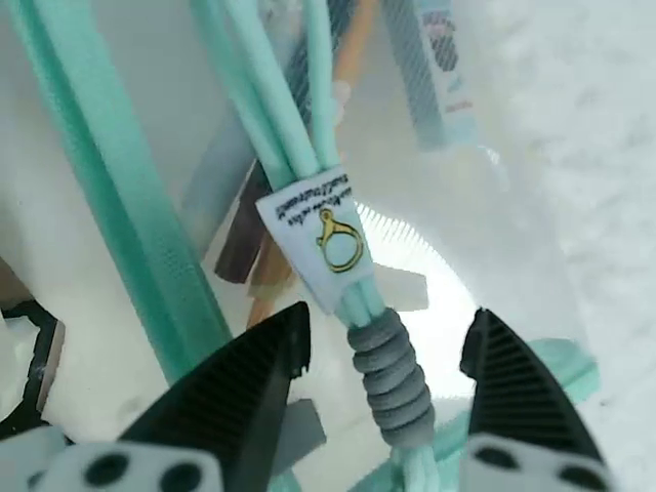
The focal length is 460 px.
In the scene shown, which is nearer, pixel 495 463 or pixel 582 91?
pixel 495 463

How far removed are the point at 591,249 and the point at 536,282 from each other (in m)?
0.029

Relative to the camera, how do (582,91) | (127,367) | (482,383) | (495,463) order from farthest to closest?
1. (127,367)
2. (582,91)
3. (482,383)
4. (495,463)

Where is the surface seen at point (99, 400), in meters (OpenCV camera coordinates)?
(-0.129, 0.083, 0.251)

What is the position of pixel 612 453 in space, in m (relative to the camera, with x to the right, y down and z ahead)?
(0.156, 0.119, 0.264)

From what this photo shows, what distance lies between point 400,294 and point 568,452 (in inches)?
5.91

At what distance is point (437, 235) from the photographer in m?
0.213

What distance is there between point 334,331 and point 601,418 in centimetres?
15.6

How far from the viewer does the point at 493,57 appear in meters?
0.185

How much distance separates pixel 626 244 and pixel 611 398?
0.090 metres

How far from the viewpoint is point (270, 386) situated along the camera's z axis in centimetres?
10.5

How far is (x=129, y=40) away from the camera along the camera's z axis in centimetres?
18.3

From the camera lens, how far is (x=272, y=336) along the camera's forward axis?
11.9cm

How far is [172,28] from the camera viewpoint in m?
0.182

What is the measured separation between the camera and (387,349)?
0.125 metres

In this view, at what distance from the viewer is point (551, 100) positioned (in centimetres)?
19.1

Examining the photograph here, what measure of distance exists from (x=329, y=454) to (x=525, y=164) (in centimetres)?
19.1

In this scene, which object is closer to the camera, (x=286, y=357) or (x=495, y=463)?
(x=495, y=463)

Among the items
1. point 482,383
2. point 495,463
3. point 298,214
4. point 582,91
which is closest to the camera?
point 495,463

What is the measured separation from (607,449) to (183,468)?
0.272 metres

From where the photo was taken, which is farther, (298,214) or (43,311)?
(43,311)

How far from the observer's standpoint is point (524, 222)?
0.211 metres

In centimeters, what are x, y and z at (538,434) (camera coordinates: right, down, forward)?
(3.4, 3.2, 8.0)
